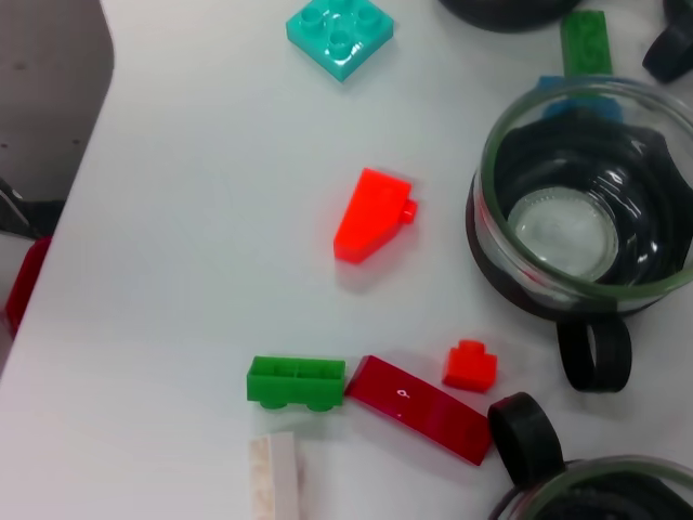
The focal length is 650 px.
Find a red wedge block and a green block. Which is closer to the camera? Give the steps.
Red wedge block: pixel (370, 215), depth ~ 23.0 cm
Green block: pixel (295, 381), depth ~ 20.9 cm
Depths: 20.9 < 23.0
Answer: green block
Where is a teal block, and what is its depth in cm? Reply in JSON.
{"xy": [338, 33], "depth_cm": 26.1}
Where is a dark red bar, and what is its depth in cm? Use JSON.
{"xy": [417, 407], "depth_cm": 21.0}
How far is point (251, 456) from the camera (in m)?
0.211
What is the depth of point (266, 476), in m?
0.206
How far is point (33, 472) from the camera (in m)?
0.214
